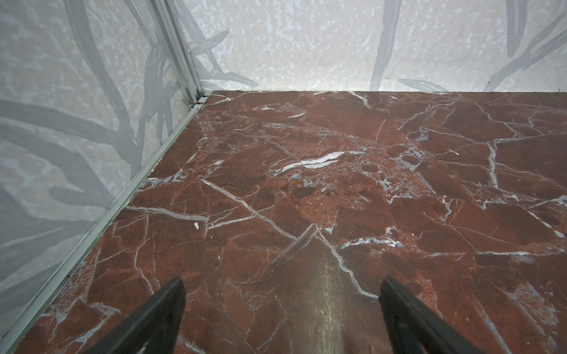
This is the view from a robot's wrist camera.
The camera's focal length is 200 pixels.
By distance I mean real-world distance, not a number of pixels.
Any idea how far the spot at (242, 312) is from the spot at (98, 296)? I get 128 mm.
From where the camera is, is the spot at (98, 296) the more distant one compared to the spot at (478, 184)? No.
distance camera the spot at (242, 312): The camera is 157 mm from the spot at (242, 312).
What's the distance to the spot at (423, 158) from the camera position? 253 mm from the camera.
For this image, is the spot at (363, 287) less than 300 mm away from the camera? Yes.
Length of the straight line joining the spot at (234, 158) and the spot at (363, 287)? It's about 207 mm.
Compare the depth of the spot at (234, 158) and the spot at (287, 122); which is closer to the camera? The spot at (234, 158).
